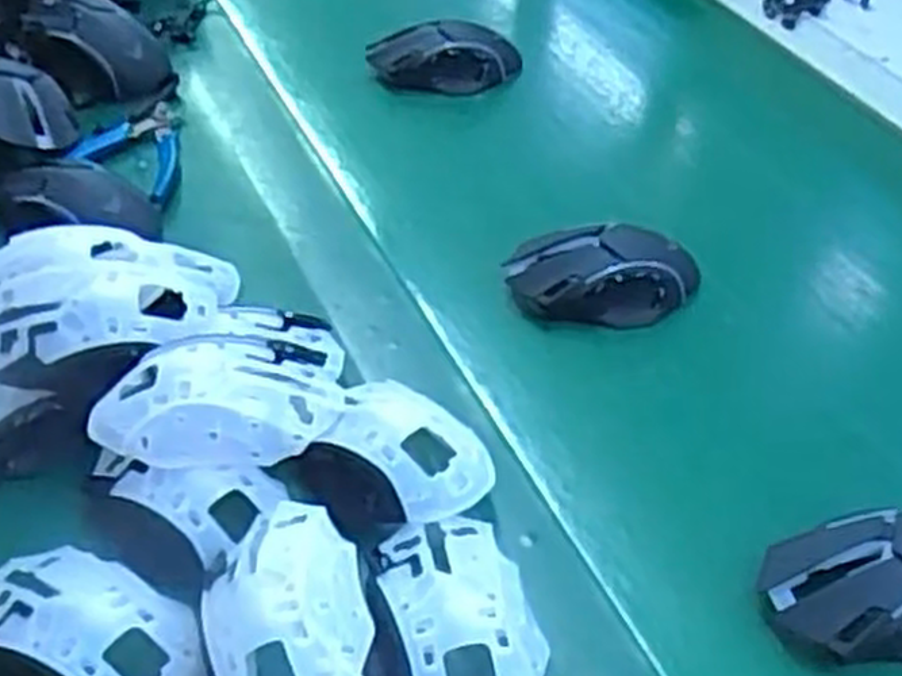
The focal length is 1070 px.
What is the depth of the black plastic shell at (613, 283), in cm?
63.7
